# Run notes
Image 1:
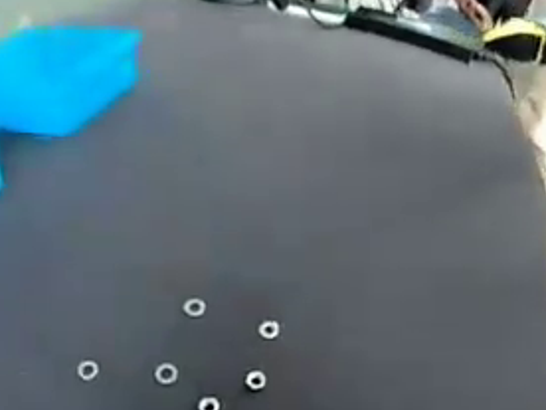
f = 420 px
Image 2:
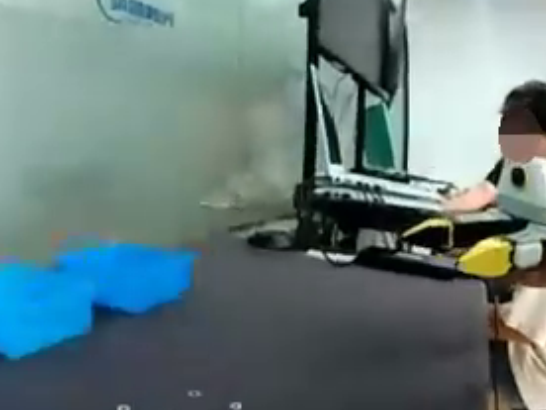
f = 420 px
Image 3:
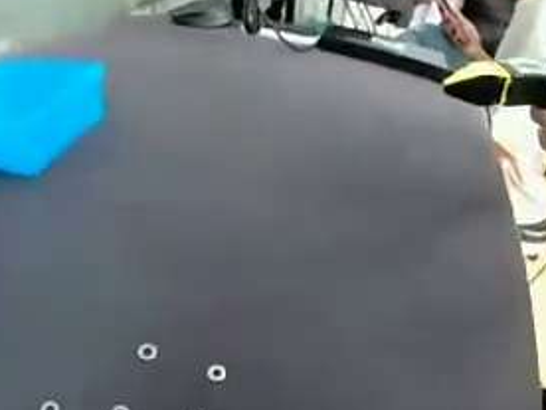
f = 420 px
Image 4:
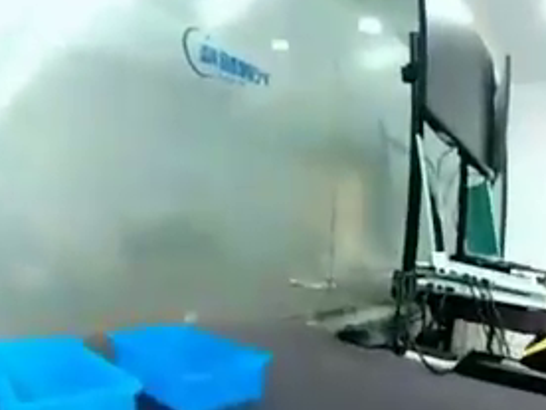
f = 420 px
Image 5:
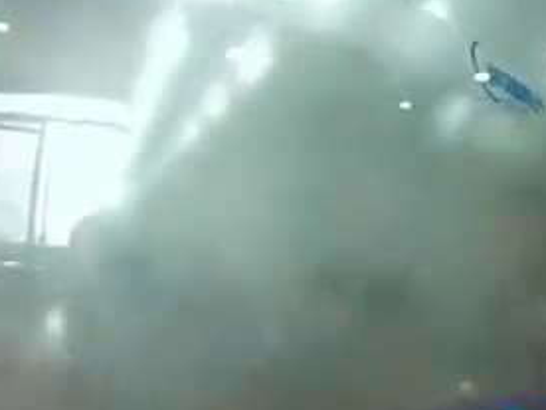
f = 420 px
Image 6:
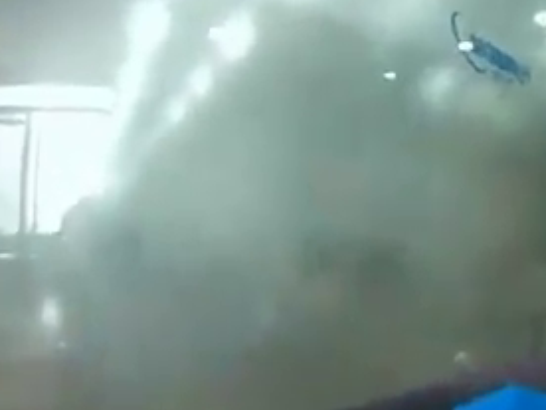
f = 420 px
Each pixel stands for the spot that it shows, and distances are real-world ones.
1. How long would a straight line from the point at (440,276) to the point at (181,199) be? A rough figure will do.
367 mm.
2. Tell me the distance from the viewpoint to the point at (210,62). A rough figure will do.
412 mm.
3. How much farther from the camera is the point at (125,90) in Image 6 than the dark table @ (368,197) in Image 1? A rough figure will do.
100 mm.
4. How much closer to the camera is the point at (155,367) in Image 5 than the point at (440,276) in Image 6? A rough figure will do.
178 mm.
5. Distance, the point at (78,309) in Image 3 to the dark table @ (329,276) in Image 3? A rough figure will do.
149 mm.
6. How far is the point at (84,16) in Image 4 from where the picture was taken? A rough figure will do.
587 mm.
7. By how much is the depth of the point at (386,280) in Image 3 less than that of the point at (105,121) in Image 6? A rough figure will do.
110 mm.
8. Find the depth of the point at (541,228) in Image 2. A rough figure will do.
339 mm.
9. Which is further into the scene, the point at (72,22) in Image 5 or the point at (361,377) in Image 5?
The point at (361,377) in Image 5.
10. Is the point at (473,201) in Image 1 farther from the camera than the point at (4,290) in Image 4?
No.
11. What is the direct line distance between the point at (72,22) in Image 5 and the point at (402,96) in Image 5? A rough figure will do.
396 mm.
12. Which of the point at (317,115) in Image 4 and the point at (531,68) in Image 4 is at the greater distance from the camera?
The point at (531,68) in Image 4.
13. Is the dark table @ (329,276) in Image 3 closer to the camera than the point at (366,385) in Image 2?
Yes.
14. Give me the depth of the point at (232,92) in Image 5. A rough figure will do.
419 mm.
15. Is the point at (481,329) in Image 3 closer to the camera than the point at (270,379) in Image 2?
Yes.
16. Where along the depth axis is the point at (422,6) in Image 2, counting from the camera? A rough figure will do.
2910 mm.
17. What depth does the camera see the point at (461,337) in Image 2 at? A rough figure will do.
447 mm.
